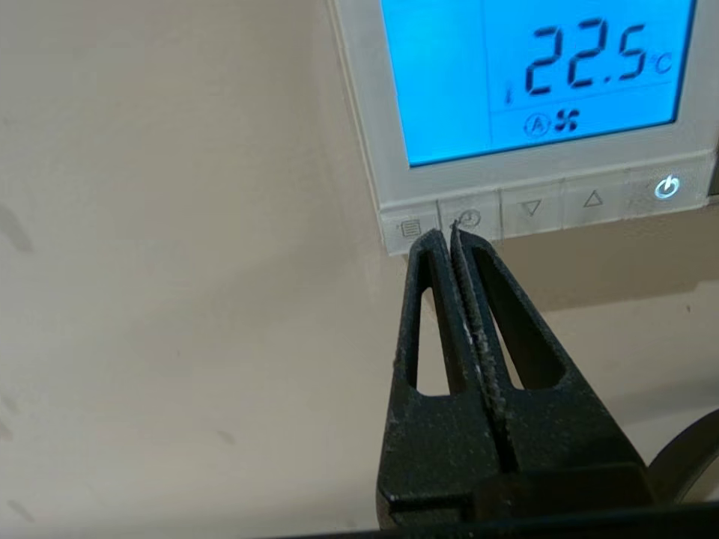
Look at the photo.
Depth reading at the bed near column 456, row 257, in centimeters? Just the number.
no bed visible

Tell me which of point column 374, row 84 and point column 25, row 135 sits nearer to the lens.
point column 374, row 84

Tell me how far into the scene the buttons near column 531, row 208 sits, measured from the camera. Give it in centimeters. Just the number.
12.1

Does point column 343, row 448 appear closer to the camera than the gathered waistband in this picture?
not in this picture

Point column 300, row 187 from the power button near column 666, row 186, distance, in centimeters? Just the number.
9.6

